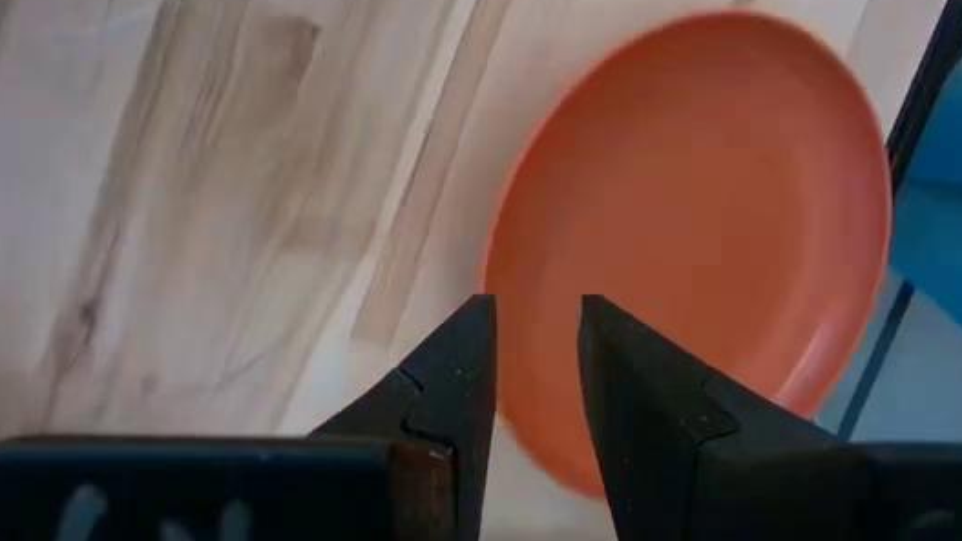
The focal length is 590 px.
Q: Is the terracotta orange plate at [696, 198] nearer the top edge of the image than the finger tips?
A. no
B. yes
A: B. yes
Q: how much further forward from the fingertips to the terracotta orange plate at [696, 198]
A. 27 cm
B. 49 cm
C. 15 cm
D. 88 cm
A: C. 15 cm
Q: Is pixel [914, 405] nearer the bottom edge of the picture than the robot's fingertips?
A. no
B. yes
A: B. yes
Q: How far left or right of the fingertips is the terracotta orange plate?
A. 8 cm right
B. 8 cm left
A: A. 8 cm right
